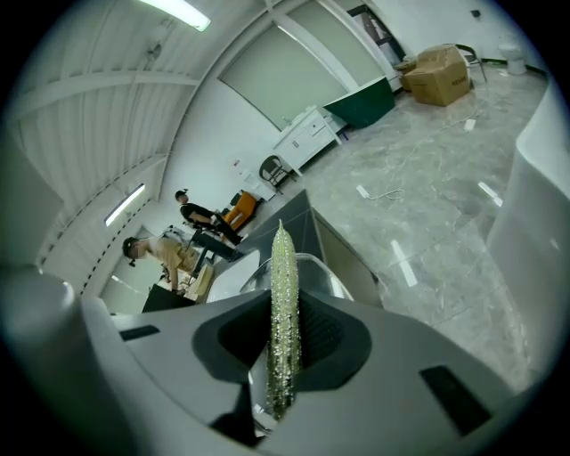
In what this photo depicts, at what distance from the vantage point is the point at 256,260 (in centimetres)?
39.5

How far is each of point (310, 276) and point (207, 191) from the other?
4084mm

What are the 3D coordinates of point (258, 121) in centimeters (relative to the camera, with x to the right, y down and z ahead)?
(-52.3, -210.6, 234.1)

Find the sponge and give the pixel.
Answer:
(282, 312)

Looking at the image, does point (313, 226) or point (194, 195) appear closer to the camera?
point (313, 226)

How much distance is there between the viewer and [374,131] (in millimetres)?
1539

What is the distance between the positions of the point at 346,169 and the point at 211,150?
2.942 metres

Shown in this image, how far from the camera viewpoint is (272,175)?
107.30 inches

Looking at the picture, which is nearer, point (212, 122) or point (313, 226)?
point (313, 226)

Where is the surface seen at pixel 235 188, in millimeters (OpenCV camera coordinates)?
(-1292, -944, 3384)

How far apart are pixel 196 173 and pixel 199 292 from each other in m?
3.574

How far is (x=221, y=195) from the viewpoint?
3.538 metres

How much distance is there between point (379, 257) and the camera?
0.770 metres

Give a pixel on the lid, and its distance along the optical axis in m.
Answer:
[315, 272], 0.200 m

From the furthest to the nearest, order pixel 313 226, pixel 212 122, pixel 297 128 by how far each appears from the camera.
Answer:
pixel 212 122, pixel 297 128, pixel 313 226

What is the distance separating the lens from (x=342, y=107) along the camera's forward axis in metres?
1.625

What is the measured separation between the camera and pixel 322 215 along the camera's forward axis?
1455mm

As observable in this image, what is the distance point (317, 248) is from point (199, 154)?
3.741m

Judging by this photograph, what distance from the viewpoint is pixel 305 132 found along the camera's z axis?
199.3cm
